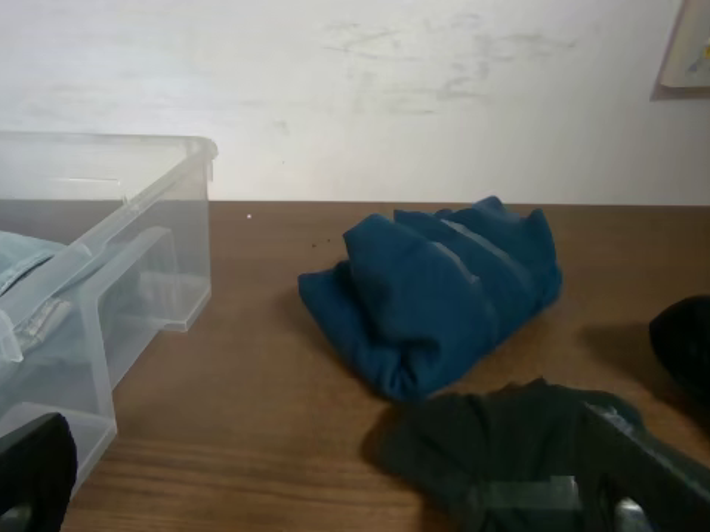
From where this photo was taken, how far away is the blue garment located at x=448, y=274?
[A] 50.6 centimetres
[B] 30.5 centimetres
[B]
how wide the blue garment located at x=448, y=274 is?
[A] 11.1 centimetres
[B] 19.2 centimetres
[A]
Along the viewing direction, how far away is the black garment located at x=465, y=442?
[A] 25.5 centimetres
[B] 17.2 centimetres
[A]
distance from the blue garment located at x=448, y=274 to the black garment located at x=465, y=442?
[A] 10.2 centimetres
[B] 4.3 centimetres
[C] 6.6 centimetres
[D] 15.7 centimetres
[A]
